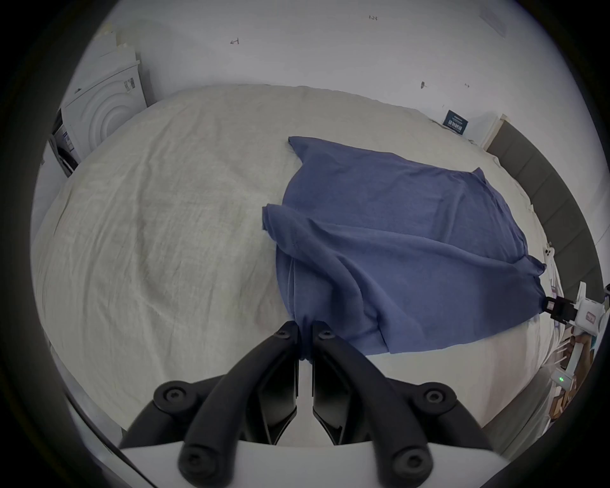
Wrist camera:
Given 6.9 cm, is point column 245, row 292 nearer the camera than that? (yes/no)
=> no
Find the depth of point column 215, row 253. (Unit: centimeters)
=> That's 17.1 cm.
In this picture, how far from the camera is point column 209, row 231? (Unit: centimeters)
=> Depth: 18.2 cm.
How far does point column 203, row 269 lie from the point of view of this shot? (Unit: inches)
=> About 6.3 in from the camera.
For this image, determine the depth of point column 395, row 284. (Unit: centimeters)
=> The camera is 17.0 cm from point column 395, row 284.
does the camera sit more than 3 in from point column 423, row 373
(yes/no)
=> yes
